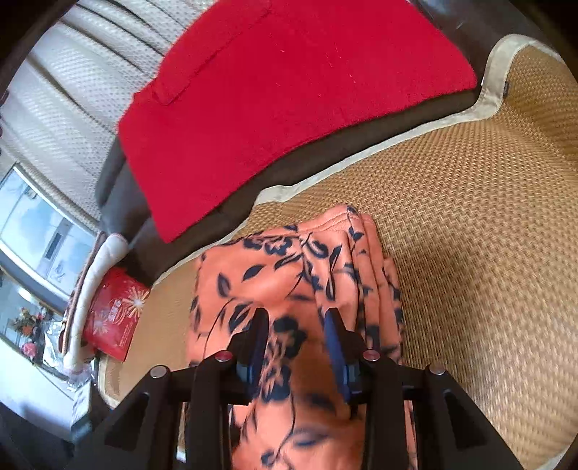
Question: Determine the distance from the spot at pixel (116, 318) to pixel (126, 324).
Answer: roughly 46 mm

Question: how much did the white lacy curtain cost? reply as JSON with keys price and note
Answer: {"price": null, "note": "can't tell the curtain's price from a photo"}

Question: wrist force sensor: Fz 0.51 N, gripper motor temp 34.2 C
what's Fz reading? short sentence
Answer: Fz is reading 0.51 N.

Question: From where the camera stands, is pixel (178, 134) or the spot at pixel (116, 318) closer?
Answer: pixel (178, 134)

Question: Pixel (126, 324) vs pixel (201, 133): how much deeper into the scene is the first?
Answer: roughly 193 mm

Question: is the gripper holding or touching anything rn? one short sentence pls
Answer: The open fingers are over the orange and dark patterned cloth, but I can't tell whether they're touching it.

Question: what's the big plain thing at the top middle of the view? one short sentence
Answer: It's a red cushion.

